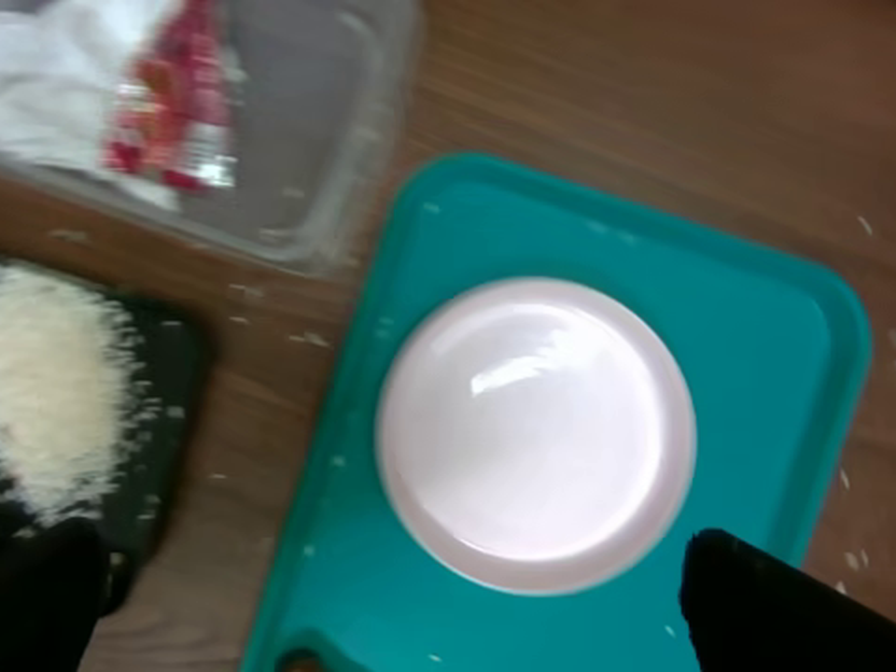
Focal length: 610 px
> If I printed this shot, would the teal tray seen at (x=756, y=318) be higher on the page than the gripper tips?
yes
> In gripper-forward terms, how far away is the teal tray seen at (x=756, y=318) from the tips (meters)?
0.278
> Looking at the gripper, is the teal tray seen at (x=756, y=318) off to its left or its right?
right
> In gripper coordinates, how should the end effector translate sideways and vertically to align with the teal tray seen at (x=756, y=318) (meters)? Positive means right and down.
0.228, 0.085
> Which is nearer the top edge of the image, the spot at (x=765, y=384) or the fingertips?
the spot at (x=765, y=384)
